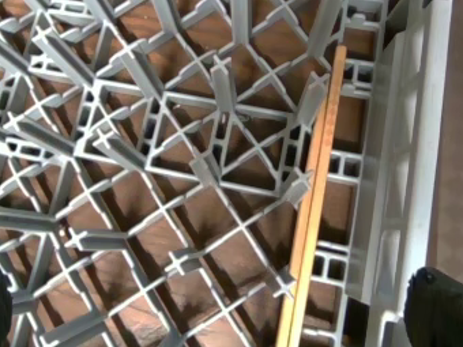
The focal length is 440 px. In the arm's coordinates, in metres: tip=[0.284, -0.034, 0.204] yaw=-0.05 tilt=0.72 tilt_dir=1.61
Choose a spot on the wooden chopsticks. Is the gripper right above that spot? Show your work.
Wooden chopsticks: pixel (316, 204)
Where the gripper would land: (223, 266)
Offset right in the image: about 0.060 m
Offset up in the image: about 0.039 m
Image right, in the arm's axes = (cos(yaw), sin(yaw)) = (cos(-0.05), sin(-0.05)) = (0.999, -0.050)
Image up, in the arm's axes = (-sin(yaw), cos(yaw)) = (0.050, 0.999)
Move = offset right * image right + offset up * image up = 0.060 * (0.999, -0.050) + 0.039 * (0.050, 0.999) = (0.062, 0.036) m
New position = tip + move = (0.284, -0.034) + (0.062, 0.036) = (0.346, 0.002) m
Distance to move = sqrt(0.062^2 + 0.036^2) = 0.072 m
Lined up (within 0.02 m)? 0.072 >= 0.02, so no
